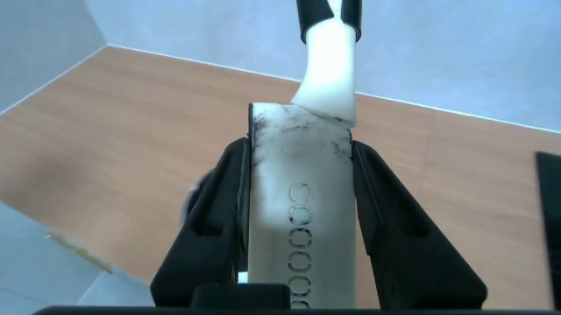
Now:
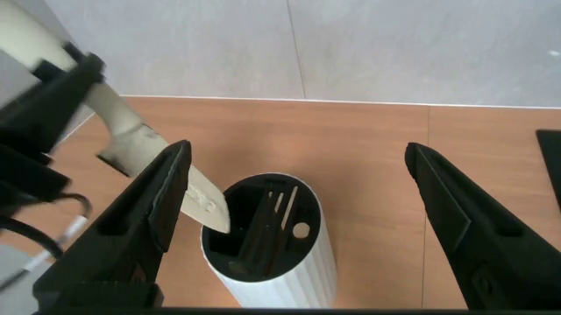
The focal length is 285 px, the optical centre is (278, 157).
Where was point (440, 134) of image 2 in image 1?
[440, 140]
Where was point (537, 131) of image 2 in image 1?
[537, 153]
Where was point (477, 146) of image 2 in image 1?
[474, 158]
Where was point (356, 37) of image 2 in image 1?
[374, 24]
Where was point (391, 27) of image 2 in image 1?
[412, 20]
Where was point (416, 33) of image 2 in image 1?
[437, 31]
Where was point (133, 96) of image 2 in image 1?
[127, 48]
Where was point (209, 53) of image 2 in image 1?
[215, 15]
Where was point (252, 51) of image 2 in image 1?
[261, 20]
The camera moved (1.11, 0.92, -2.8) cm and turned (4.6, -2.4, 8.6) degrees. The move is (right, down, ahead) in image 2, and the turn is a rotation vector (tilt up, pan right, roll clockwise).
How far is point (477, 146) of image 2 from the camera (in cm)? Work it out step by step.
In image 1: (474, 158)
Lens distortion: small
Corrected for the turn = (474, 158) rotated by (-4.6, 2.4, -8.6) degrees = (492, 150)
Shift in x = 492 - 477 = 15 px
Pixels from centre = 492 - 278 = 214 px
Depth = (focal length * move right - pixels from centre * move ahead) / shift = (285 * 1.11 - 214 * (-2.8)) / 15 = (316.35 - (-599.2)) / 15 = 915.55 / 15 = 61.0 cm
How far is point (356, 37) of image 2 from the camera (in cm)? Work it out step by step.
In image 1: (374, 24)
Lens distortion: small
Corrected for the turn = (374, 24) rotated by (-4.6, 2.4, -8.6) degrees = (365, 36)
Shift in x = 365 - 356 = 9 px, too small to triangulate
Depth: about 65.1 cm
